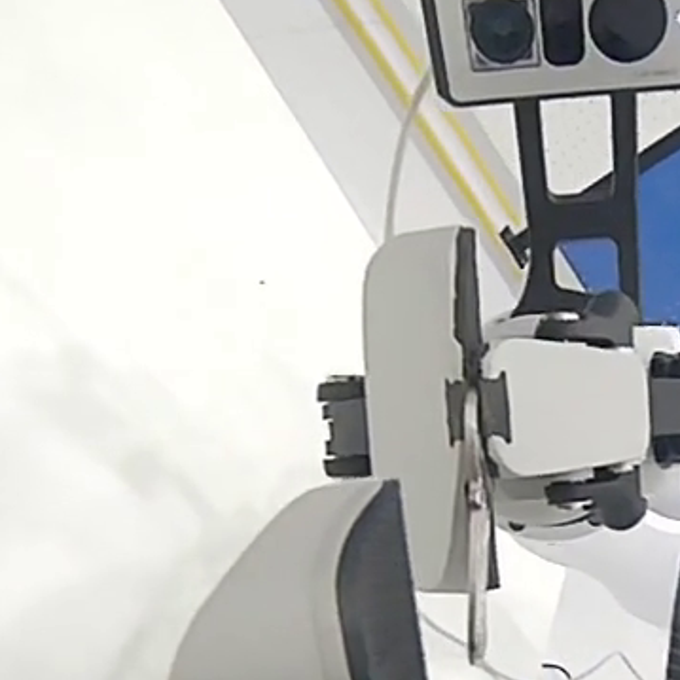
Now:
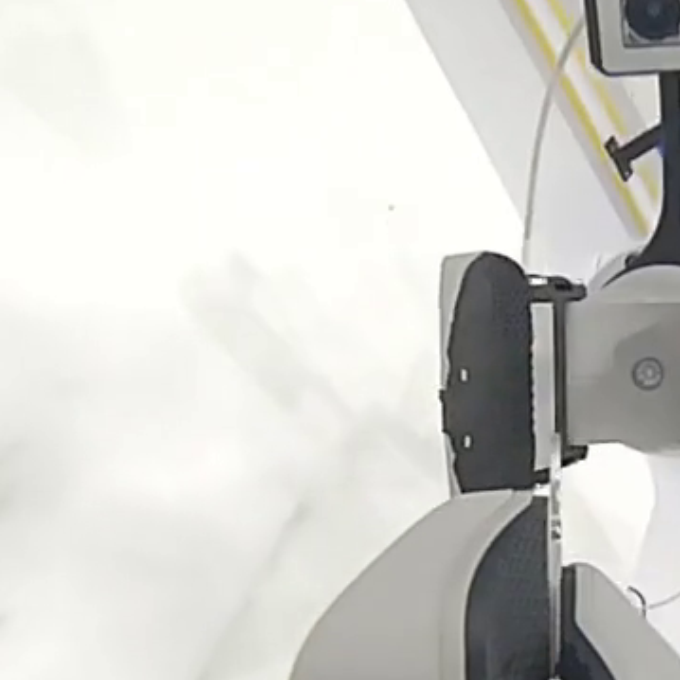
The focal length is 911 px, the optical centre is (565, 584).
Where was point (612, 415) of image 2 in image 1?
moved
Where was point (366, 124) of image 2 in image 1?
[229, 205]
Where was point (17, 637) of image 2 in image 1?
out of view
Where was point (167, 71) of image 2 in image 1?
out of view
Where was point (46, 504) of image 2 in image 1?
out of view
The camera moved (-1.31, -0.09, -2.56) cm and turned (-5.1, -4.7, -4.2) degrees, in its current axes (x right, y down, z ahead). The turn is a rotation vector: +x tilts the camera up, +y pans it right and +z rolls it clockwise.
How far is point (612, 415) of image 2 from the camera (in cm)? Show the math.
Same point in image 1: it moved, so can't triangulate
Estimated depth ≈ 24.2 cm
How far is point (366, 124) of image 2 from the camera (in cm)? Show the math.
Same point in image 1: (229, 205)
Lens distortion: too large to triangulate
Estimated depth ≈ 47.7 cm
